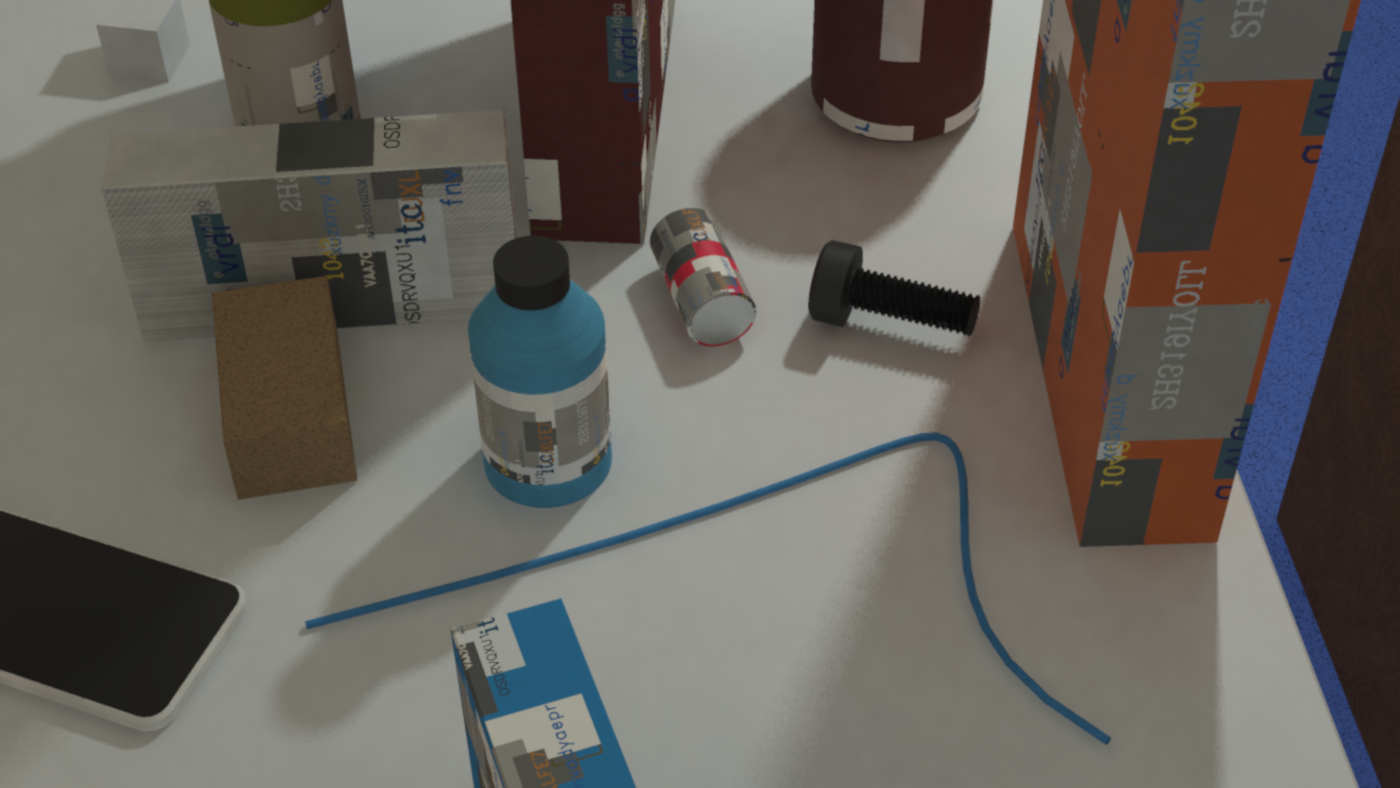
Operator: How far away does the bolt @ (882, 294) sit from the point where this was shot?
Robot: 37.6 inches.
Operator: Verify: the point at (1167, 390) has smaller depth from the camera than the battery @ (702, 277). (yes/no)
Robot: Yes.
Operator: Compute the depth of the point at (385, 303) in camera coordinates.
Robot: 38.1 inches.
Operator: What's the depth of the box @ (312, 216) in this frame?
Robot: 36.5 inches.
Operator: I want the one farther from the camera, the point at (184, 0) or the point at (507, 540).
Robot: The point at (184, 0).
Operator: Depth-wise, which is further back, the point at (503, 292) or the point at (725, 133)?
Robot: The point at (725, 133).
Operator: From this vantage point, how far off is the point at (340, 629)?
Robot: 33.7 inches.
Operator: How far is the point at (184, 0) away from the box @ (312, 216)?
Robot: 11.5 inches.
